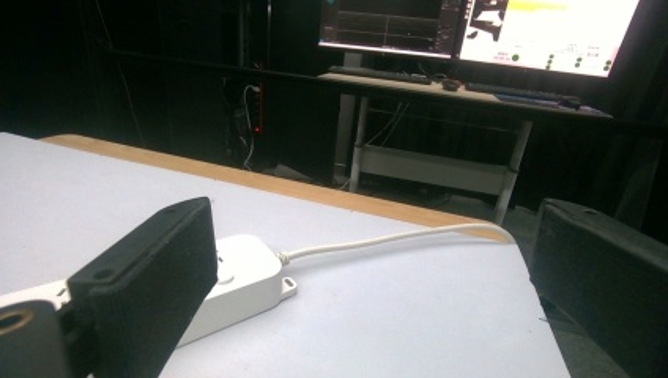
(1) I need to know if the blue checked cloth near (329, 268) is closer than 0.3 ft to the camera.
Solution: Not found.
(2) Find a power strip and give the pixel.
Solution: (241, 279)
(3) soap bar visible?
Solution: No.
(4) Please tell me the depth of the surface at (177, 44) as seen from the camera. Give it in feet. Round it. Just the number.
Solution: 5
